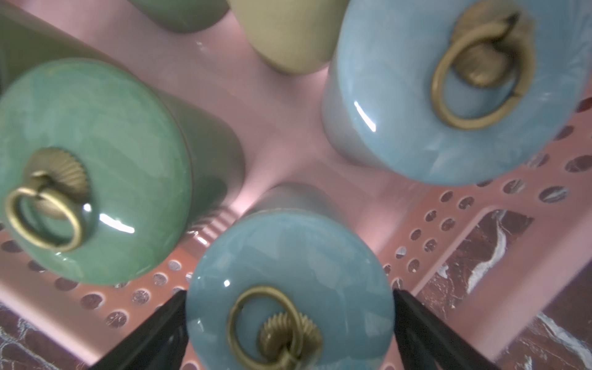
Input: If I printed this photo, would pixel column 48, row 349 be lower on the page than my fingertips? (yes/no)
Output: Yes.
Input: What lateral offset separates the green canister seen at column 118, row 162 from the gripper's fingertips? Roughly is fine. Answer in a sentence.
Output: Taken left-right from the claw, the green canister seen at column 118, row 162 is located 0.06 meters to the left.
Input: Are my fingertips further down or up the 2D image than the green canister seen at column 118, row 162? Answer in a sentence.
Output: In the 2D image, the fingertips appear further down.
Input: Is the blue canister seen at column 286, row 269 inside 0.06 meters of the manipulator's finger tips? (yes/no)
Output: yes
